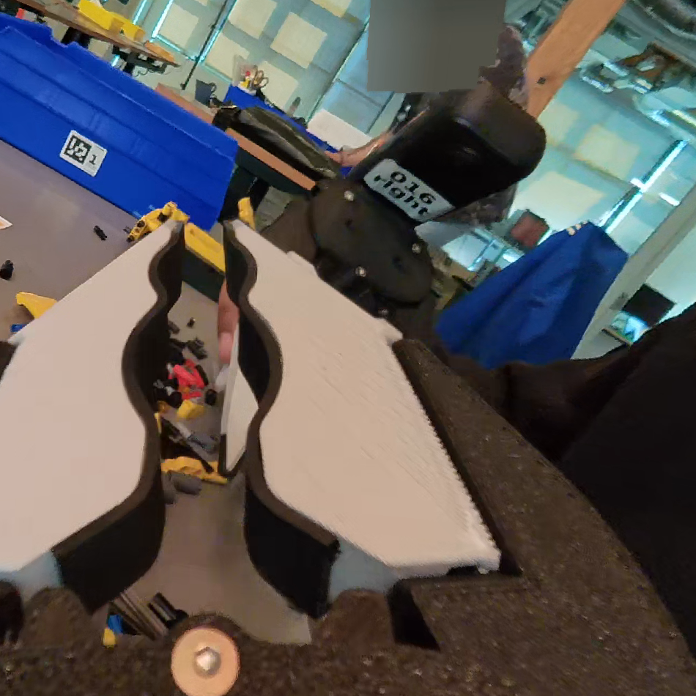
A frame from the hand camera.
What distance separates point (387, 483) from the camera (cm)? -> about 7.8 centimetres
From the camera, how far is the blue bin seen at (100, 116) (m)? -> about 0.509 metres
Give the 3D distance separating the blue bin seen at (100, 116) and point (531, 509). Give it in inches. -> about 22.0 inches
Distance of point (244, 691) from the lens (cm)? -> about 5.3 centimetres
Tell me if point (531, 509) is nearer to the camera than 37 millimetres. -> no
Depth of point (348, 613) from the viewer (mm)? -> about 64 millimetres
